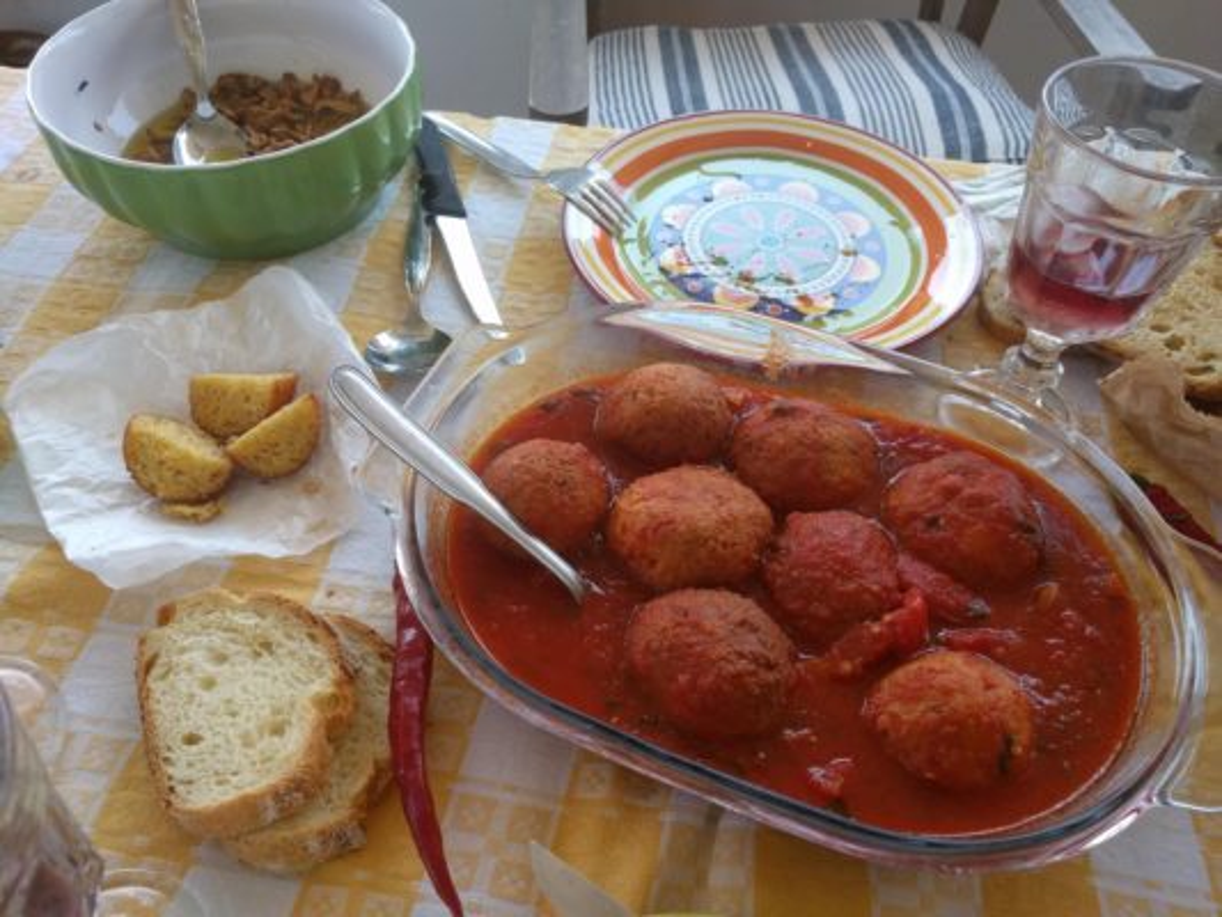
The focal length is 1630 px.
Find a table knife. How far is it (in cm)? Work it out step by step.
Pixel: (452, 223)
Edges: (420, 124), (487, 324)
Size in the image = √((487 − 420)² + (324 − 124)²) = 211 px
True size ≈ 12.6 cm
Depth = focal length × true size ÷ size in the image = 1630 × 12.6 ÷ 211 = 97.3 cm
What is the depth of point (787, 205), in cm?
100.8
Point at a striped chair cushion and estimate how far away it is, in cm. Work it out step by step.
Pixel: (819, 81)
Edges: (590, 63), (1030, 113)
Size in the image = √((1030 − 590)² + (113 − 63)²) = 443 px
True size ≈ 36.4 cm
Depth = focal length × true size ÷ size in the image = 1630 × 36.4 ÷ 443 = 133.9 cm
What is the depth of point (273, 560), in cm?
80.3
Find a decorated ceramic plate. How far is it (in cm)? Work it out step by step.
Pixel: (785, 228)
Edges: (569, 209), (982, 255)
Size in the image = √((982 − 569)² + (255 − 209)²) = 416 px
True size ≈ 25.1 cm
Depth = focal length × true size ÷ size in the image = 1630 × 25.1 ÷ 416 = 98.3 cm
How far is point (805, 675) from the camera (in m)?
0.72
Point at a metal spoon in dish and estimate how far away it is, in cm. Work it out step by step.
Pixel: (441, 468)
Edges: (333, 372), (585, 592)
Size in the image = √((585 − 333)² + (592 − 372)²) = 335 px
True size ≈ 15.3 cm
Depth = focal length × true size ÷ size in the image = 1630 × 15.3 ÷ 335 = 74.4 cm
